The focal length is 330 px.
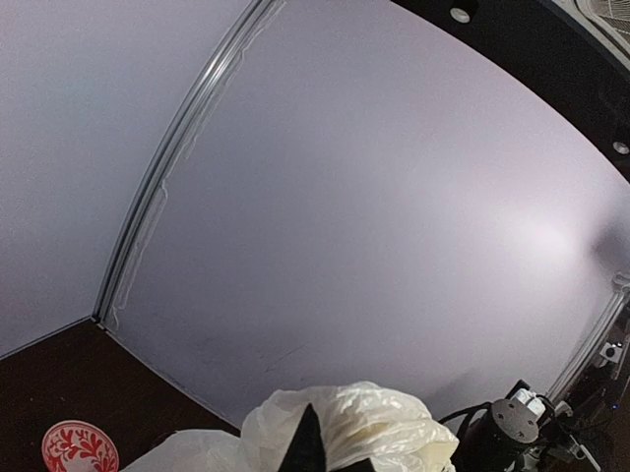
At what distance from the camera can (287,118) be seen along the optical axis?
0.598 meters

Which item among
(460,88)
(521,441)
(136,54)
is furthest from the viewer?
(460,88)

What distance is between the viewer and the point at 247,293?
2.118ft

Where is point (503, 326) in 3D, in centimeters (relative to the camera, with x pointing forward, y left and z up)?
(60.4, -37.3, -16.8)

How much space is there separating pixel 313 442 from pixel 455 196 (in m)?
0.590

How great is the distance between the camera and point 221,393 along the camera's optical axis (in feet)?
2.227

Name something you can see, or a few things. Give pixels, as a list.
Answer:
- bag (373, 424)

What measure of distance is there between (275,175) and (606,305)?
2.639ft

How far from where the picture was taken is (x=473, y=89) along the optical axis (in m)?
0.556

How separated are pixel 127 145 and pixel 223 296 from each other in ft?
1.154

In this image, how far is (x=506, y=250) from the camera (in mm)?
587

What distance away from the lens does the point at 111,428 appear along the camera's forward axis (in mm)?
427

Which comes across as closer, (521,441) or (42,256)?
(521,441)

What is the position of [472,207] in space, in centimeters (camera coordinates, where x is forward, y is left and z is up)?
(58.5, -28.3, 7.3)

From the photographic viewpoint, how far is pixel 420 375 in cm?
63.1

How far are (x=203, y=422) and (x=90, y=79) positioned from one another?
63.6 cm

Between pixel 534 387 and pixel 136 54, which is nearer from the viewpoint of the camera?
pixel 136 54

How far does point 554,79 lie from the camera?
1918 mm
